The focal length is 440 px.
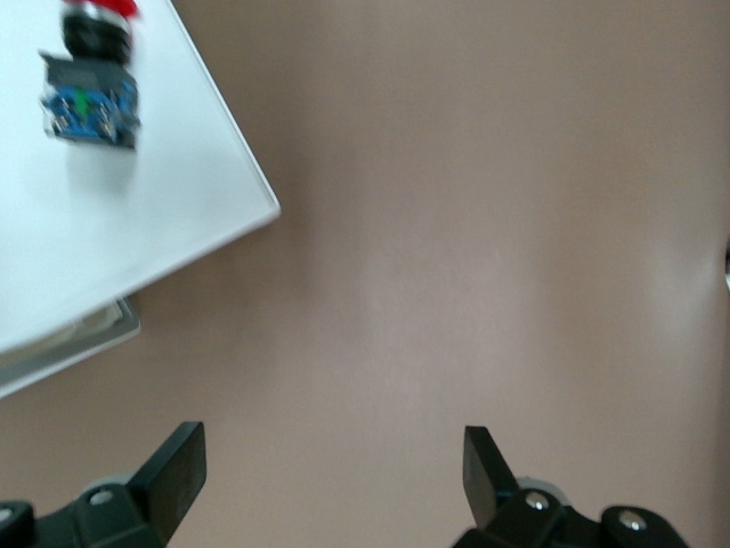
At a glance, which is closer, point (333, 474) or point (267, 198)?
point (267, 198)

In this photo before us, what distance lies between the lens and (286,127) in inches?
15.63

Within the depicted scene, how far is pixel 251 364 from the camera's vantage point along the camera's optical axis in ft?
1.338

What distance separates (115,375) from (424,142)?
35.4 centimetres

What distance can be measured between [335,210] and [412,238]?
0.075m

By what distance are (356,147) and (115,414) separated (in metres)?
0.330

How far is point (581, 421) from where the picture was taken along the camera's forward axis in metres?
0.431

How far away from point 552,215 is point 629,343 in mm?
148

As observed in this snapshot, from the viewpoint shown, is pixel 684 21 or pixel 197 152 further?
pixel 684 21

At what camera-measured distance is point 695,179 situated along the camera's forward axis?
42.3 cm

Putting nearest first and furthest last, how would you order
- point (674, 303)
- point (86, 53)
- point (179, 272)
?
point (86, 53) → point (179, 272) → point (674, 303)

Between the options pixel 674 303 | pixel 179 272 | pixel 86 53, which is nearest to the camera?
pixel 86 53

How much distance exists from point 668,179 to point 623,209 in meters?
0.054

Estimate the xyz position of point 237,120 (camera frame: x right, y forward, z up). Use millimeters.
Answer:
(-116, 394, 139)

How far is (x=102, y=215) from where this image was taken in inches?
9.63

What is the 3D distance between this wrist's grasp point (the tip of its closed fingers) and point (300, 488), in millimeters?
296

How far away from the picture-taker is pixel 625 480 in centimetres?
43.7

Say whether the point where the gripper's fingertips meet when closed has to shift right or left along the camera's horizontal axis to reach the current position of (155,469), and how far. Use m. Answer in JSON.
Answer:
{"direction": "left", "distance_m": 0.047}

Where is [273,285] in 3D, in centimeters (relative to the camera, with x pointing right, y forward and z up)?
(-8.7, 40.5, -0.9)

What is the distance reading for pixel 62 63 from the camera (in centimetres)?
21.8

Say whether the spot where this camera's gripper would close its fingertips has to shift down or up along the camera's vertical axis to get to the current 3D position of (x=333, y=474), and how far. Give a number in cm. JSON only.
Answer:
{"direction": "down", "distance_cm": 12.9}

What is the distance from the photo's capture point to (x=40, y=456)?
0.400 meters

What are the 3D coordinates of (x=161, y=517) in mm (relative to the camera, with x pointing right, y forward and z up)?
(-56, 118, -65)

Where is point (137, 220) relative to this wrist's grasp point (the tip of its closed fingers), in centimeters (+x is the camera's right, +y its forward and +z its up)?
(-11.8, 8.2, 9.0)

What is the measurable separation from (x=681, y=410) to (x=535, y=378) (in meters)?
0.156

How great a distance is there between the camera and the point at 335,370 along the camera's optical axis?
1.355 feet
